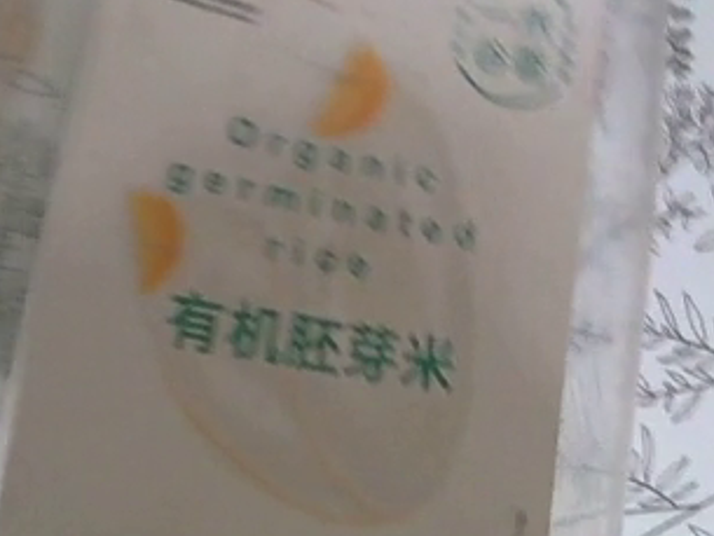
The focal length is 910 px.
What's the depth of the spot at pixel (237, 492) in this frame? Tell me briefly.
Close to 9.2 cm.
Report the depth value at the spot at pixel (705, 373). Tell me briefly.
Approximately 18.2 cm.
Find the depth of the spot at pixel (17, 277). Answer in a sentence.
It's about 13.6 cm away.
